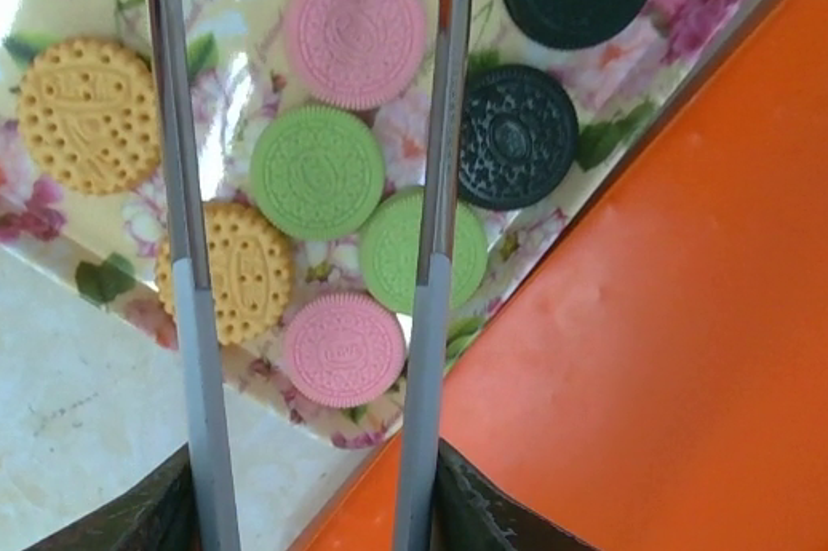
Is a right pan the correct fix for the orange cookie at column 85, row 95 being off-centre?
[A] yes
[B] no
B
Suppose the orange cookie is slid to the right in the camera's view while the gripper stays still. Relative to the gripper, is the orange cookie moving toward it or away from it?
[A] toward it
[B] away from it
A
